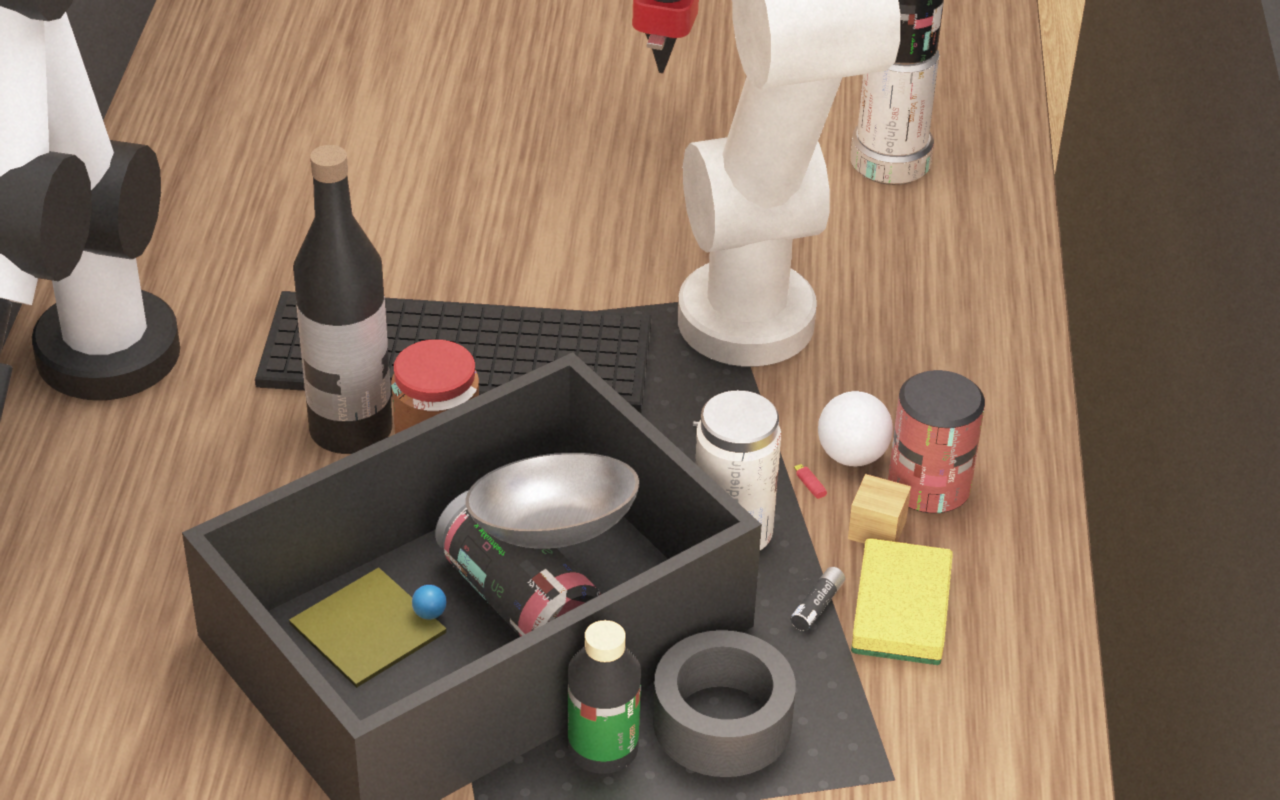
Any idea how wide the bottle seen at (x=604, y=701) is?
0.05m.
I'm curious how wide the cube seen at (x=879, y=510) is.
0.05m.
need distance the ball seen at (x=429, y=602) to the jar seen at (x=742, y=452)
0.29m.
